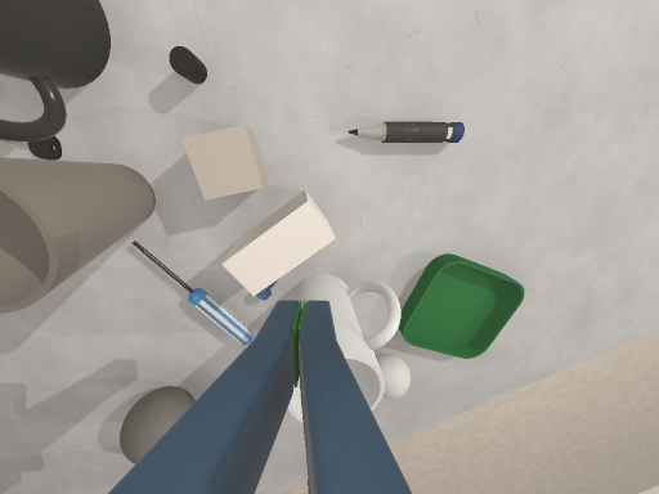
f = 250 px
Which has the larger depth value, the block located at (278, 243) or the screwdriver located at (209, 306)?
The screwdriver

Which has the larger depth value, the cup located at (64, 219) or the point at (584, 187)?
The point at (584, 187)

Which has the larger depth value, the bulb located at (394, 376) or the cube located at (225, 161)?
The bulb

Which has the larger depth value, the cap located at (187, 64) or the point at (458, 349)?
The point at (458, 349)

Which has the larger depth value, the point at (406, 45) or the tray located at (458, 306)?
The tray located at (458, 306)

